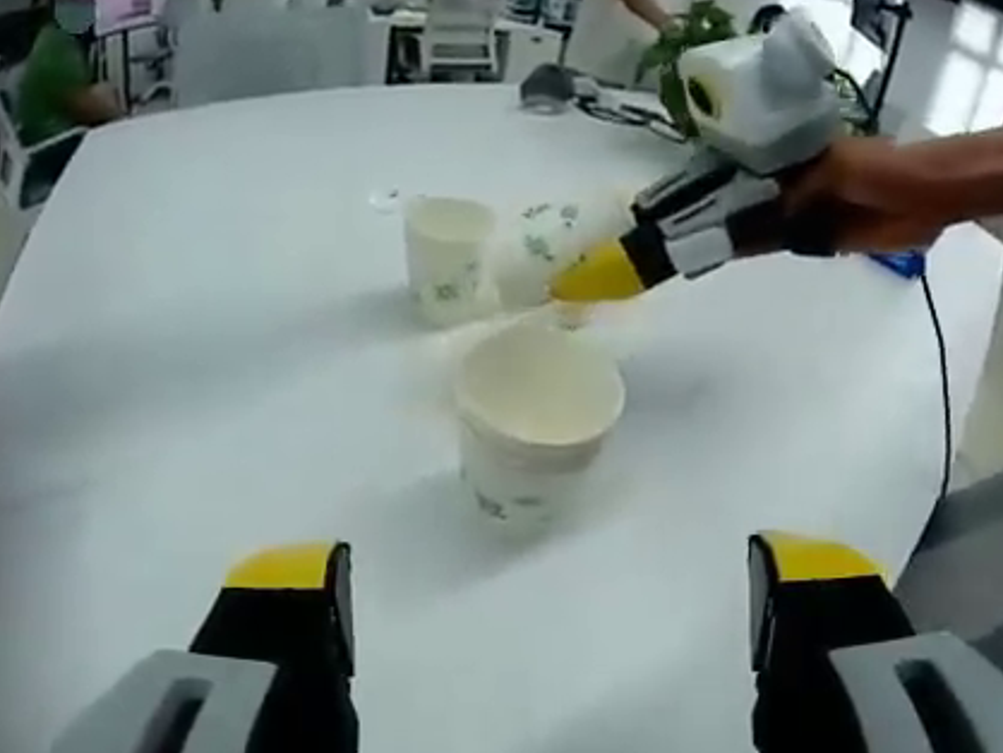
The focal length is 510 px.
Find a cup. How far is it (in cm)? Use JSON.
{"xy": [536, 394], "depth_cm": 23.1}
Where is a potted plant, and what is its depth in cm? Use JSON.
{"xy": [706, 22], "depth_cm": 74.7}
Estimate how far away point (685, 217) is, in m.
0.270
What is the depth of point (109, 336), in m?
0.314
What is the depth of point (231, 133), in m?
0.704
